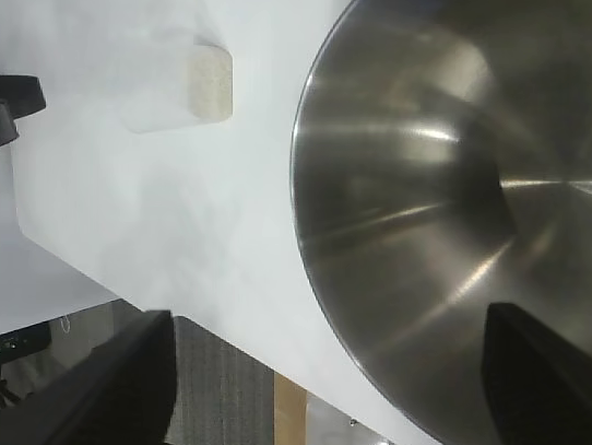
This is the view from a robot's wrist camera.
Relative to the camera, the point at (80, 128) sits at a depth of 46.7 centimeters.
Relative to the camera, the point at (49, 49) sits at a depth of 47.7 centimeters.
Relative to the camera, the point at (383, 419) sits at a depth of 29.2 centimeters.
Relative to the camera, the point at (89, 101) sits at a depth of 44.9 centimeters.
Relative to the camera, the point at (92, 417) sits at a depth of 8.4 centimeters.
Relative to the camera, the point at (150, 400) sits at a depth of 10.8 centimeters.
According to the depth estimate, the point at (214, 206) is 36.2 centimeters from the camera.
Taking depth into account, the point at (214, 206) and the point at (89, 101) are 16.4 centimeters apart.
